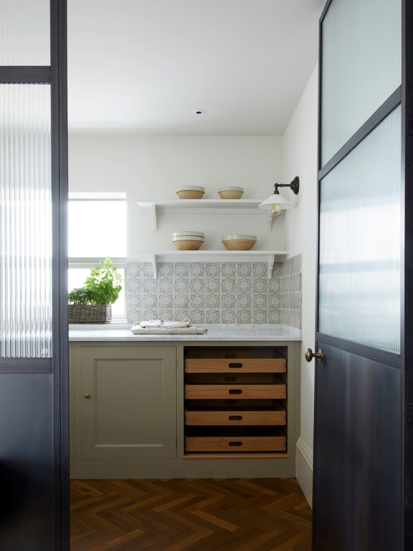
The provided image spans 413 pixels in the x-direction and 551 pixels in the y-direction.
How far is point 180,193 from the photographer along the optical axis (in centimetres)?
344

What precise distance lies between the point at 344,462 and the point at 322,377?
37 cm

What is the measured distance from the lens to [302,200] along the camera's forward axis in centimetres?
291

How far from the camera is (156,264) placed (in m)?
3.60

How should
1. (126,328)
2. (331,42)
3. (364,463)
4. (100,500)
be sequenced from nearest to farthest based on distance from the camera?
(364,463) < (331,42) < (100,500) < (126,328)

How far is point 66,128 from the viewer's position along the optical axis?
5.01ft

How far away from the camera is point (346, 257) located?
1.61 metres

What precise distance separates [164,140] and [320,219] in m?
2.01

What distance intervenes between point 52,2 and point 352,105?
1.06 metres

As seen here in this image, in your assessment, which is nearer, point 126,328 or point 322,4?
point 322,4

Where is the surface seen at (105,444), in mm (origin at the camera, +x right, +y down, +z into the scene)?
(-639, 1067, 2904)

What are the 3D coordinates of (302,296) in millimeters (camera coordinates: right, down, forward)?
(606, 130, 2896)

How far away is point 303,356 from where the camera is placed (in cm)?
289

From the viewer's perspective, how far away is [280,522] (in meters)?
2.31

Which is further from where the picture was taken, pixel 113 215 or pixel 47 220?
pixel 113 215

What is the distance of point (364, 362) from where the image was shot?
1388 millimetres

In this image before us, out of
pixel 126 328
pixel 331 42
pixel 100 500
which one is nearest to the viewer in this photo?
pixel 331 42

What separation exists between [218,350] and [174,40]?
6.83 feet

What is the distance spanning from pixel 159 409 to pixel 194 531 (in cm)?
82

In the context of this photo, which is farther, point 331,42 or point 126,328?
point 126,328

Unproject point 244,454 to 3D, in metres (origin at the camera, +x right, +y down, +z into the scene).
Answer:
(0.24, 1.13, 2.90)

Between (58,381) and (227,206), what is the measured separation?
2.34m

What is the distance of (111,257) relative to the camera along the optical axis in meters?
3.78
